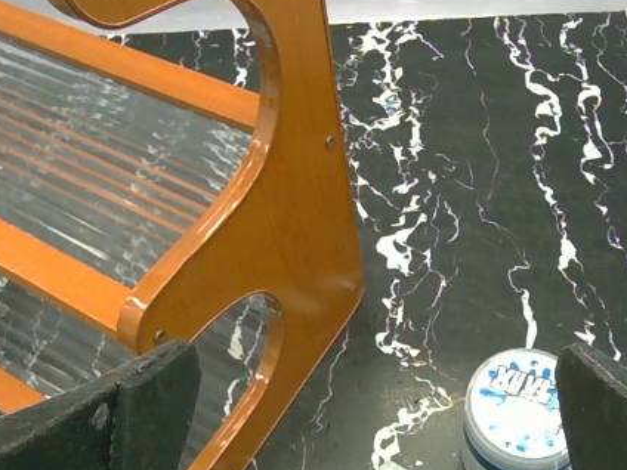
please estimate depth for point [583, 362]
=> 12.0 centimetres
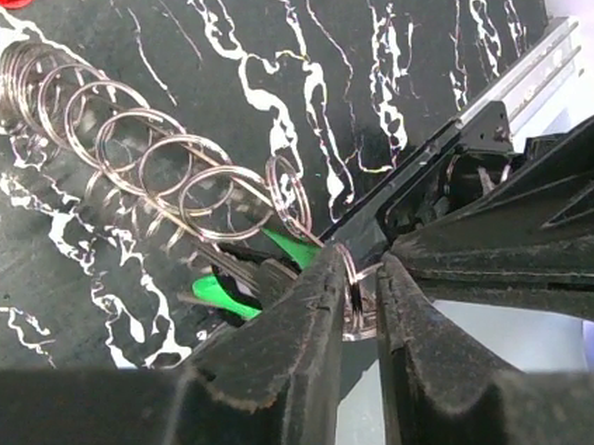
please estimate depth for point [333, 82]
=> 41.0 centimetres
